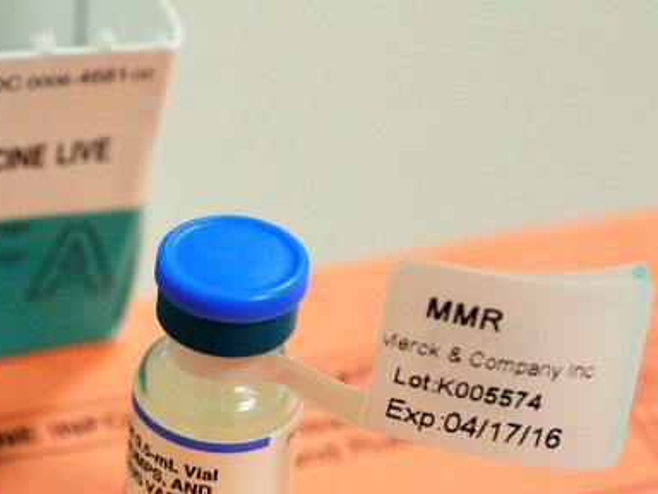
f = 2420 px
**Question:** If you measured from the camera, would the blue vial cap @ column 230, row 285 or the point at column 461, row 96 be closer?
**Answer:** blue vial cap @ column 230, row 285

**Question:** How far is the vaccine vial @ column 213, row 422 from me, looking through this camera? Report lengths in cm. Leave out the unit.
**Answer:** 24.8

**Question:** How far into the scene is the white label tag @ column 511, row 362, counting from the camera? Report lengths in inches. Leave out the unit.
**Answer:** 9.2

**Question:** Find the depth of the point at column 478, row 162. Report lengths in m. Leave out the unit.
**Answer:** 0.325

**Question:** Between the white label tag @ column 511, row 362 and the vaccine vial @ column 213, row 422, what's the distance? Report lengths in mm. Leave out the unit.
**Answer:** 31

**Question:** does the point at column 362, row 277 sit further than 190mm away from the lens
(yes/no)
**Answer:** Yes.

